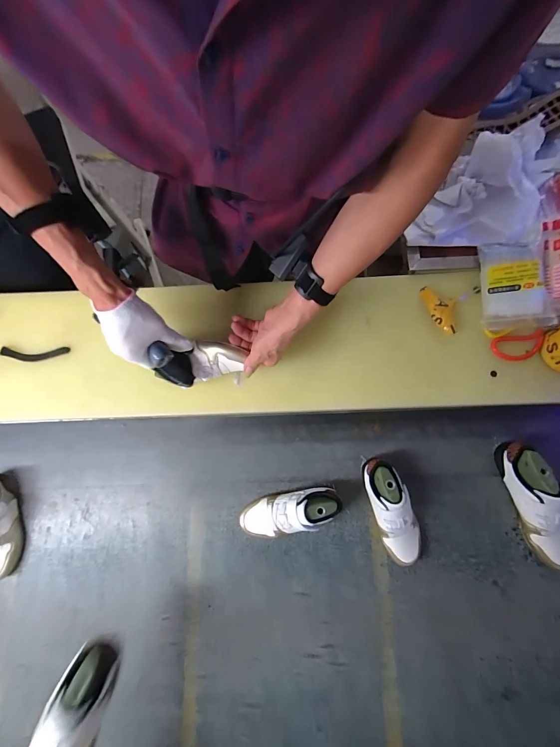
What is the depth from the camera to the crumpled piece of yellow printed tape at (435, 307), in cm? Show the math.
Edges: (427, 287), (453, 334)
Physical size across the view ≈ 10.4 cm
Size in pixels = √((453 - 427)² + (334 - 287)²) = 54 px
Focal length ≈ 320 px
Distance = focal length × physical size / size in pixels = 320 × 10.4 / 54 = 61.6 cm
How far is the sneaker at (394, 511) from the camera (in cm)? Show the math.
Edges: (375, 457), (411, 565)
Physical size across the view ≈ 20.6 cm
Size in pixels = √((411 - 375)² + (565 - 457)²) = 114 px
Distance = focal length × physical size / size in pixels = 320 × 20.6 / 114 = 57.8 cm
